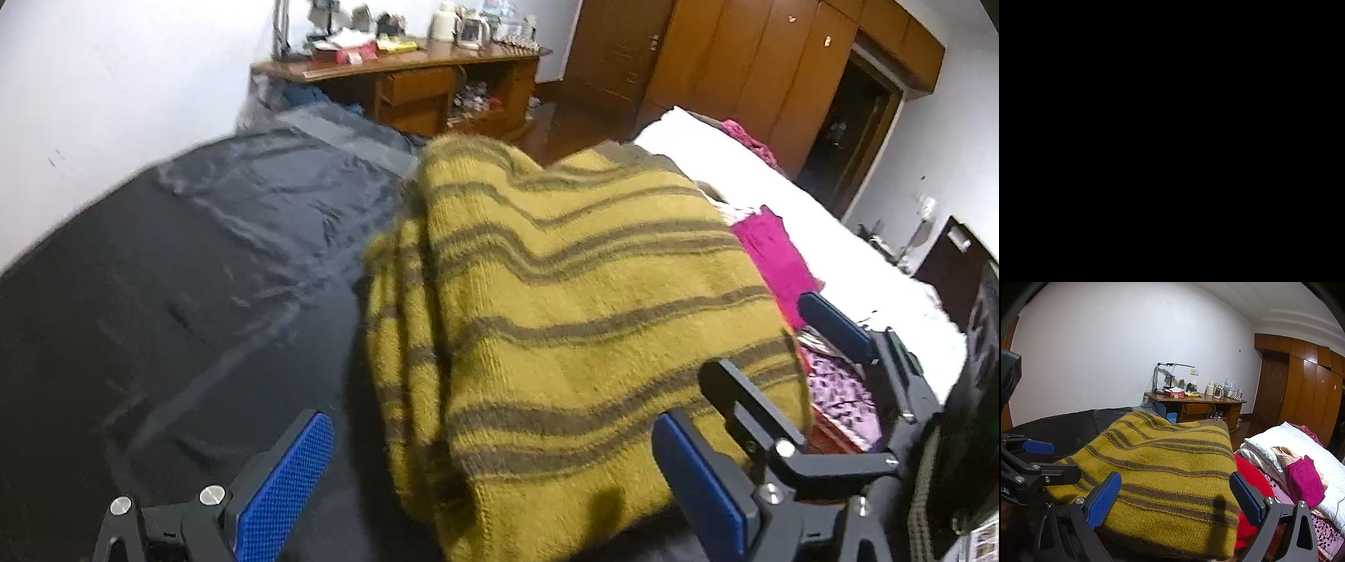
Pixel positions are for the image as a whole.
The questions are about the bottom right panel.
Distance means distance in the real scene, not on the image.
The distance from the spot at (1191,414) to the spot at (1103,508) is 1.68m.
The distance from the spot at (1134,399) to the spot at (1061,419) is 1.40m.
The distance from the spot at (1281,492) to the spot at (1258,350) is 3.67m.
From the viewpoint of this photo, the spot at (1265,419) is 2.95m away.
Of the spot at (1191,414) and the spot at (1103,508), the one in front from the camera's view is the spot at (1103,508).
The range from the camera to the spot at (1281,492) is 0.49m.
